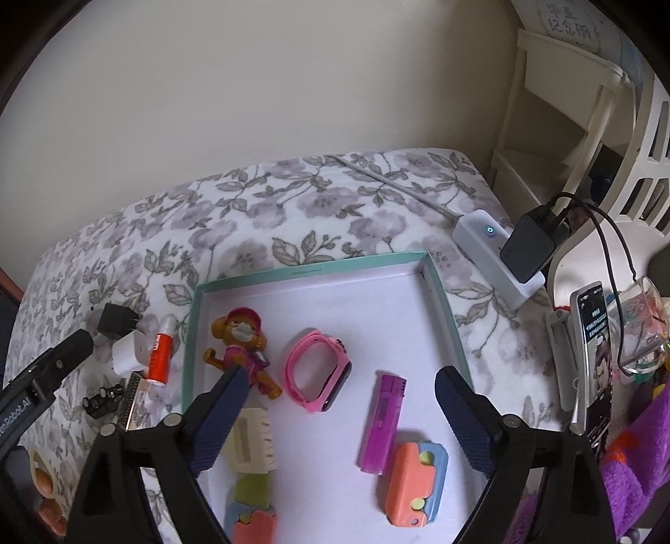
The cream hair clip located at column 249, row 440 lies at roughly six inches from the camera.
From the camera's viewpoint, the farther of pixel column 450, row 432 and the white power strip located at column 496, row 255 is the white power strip located at column 496, row 255.
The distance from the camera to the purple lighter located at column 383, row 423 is seven inches.
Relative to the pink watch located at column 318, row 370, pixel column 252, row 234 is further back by three inches.
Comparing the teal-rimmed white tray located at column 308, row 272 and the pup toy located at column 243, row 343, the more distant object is the teal-rimmed white tray.
